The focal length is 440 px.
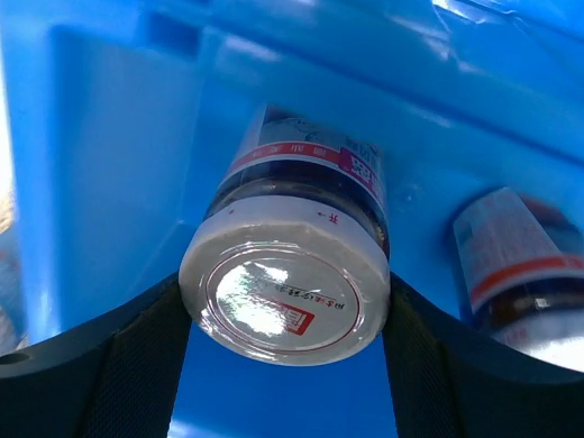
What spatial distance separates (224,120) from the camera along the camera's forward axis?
0.689ft

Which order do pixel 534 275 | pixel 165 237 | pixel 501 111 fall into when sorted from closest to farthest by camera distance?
pixel 501 111, pixel 534 275, pixel 165 237

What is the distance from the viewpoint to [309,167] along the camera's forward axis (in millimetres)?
118

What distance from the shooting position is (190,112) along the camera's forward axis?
196 mm

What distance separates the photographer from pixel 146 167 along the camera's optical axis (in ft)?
0.552

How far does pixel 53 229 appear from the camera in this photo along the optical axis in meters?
0.119

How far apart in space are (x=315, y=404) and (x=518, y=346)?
89 mm

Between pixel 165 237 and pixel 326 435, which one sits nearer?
pixel 326 435

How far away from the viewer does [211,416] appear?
0.319 ft

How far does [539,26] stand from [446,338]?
146 millimetres

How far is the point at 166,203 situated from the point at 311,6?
149 millimetres

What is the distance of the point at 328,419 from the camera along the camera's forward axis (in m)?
0.183

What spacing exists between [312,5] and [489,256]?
0.439 feet

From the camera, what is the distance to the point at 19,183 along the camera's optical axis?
0.110m

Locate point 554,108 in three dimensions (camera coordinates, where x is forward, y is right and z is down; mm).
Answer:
(81, 49, -21)

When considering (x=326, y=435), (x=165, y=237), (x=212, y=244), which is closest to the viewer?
(x=212, y=244)

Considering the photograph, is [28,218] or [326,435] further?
[326,435]

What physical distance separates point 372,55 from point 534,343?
10.6 centimetres

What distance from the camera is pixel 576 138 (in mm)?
83

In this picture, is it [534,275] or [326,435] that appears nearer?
[534,275]

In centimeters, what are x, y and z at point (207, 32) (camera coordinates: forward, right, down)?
(8.4, -1.6, -3.5)

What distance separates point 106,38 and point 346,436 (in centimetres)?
9.4

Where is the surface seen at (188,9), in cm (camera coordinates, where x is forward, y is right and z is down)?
(8.2, -1.9, -3.9)
